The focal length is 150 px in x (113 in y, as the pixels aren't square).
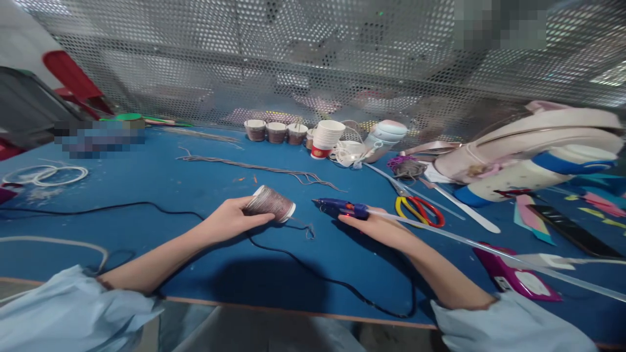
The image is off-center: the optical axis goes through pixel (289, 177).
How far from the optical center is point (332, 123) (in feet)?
1.330

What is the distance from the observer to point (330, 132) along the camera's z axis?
0.402 meters

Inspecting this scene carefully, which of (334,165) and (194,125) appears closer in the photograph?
(334,165)

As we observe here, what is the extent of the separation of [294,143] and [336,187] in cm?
25.7

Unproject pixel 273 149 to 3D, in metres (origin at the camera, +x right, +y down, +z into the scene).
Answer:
(-0.052, -0.124, 0.511)

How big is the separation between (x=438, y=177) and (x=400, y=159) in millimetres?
135

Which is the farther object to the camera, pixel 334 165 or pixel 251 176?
pixel 334 165

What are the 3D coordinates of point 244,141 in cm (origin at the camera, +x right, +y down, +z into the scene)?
(-15.8, -16.9, 53.7)

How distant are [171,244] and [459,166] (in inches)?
28.56

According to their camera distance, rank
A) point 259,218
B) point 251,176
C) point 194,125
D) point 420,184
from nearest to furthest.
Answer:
point 259,218 → point 251,176 → point 420,184 → point 194,125

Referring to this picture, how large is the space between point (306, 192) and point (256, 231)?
0.535 feet

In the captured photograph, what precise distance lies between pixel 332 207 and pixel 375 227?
8.4 cm

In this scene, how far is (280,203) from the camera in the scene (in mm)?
254

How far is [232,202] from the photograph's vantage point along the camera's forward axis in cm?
23.1

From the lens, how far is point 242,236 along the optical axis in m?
0.284

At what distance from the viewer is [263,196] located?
24.5 centimetres

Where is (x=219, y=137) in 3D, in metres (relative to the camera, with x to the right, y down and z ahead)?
(-0.242, -0.184, 0.529)

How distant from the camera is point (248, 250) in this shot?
0.268m

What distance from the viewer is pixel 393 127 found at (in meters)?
0.403

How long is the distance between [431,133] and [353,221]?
703 millimetres

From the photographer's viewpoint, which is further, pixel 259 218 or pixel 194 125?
pixel 194 125

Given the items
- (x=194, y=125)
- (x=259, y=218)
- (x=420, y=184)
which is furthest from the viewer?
(x=194, y=125)

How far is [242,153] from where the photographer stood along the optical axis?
477mm
